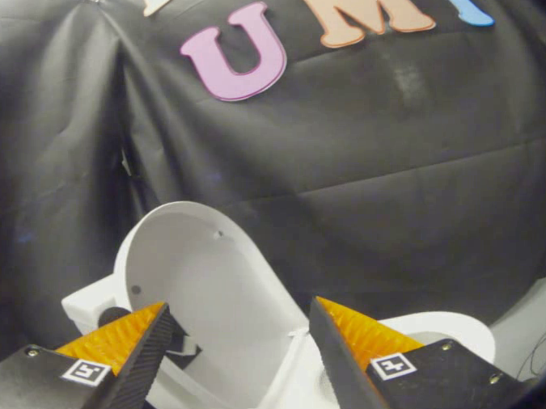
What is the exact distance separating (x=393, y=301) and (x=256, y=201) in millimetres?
516

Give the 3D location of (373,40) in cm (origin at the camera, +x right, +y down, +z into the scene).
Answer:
(27.6, -47.9, 52.4)

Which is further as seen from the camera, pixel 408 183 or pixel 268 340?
pixel 408 183

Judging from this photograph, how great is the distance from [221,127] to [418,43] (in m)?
0.630

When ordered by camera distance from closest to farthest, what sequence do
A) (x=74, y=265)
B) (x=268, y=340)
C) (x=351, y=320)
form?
(x=351, y=320) < (x=268, y=340) < (x=74, y=265)

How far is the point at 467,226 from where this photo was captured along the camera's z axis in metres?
0.543

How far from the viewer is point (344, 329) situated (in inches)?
4.35

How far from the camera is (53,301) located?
43.1cm

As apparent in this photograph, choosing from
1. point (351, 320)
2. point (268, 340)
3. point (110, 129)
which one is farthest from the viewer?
point (110, 129)

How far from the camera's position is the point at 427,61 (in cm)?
49.0

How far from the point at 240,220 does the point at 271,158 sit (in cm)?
22.7

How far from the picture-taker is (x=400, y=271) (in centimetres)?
63.2

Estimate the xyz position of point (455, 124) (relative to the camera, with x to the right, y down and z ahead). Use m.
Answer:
(0.454, -0.220, 0.511)

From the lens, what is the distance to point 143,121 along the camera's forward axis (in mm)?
706

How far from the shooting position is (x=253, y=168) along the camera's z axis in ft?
2.358

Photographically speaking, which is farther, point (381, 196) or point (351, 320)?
point (381, 196)

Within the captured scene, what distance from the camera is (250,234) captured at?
2.519 feet

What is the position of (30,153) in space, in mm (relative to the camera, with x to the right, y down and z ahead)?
(-622, -156, 461)

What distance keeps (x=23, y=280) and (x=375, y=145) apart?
942 mm

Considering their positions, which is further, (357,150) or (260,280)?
(357,150)

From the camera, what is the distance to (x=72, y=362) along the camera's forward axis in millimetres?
57

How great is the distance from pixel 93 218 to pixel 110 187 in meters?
0.114

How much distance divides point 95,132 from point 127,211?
0.911 ft
